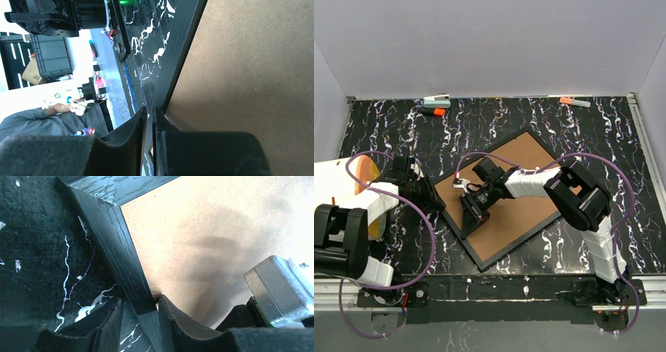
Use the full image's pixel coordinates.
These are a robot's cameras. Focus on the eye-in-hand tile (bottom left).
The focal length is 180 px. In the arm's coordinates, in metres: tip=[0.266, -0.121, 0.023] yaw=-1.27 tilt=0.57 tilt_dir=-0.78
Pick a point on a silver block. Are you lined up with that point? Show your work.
Silver block: at (279, 290)
Going straight down, the gripper lands at: (140, 296)
Offset right in the picture: about 0.057 m
Offset up in the picture: about 0.033 m
Picture right, in the arm's axes = (cos(yaw), sin(yaw)) = (cos(-1.27), sin(-1.27)) = (0.296, -0.955)
Picture up, in the arm's axes = (-sin(yaw), cos(yaw)) = (0.955, 0.296)
Move = offset right * picture right + offset up * picture up = 0.057 * (0.296, -0.955) + 0.033 * (0.955, 0.296) = (0.048, -0.045) m
New position = tip + move = (0.266, -0.121) + (0.048, -0.045) = (0.314, -0.166) m
Distance to move = sqrt(0.048^2 + (-0.045)^2) = 0.066 m
Lined up (within 0.02 m)? 0.066 >= 0.02, so no
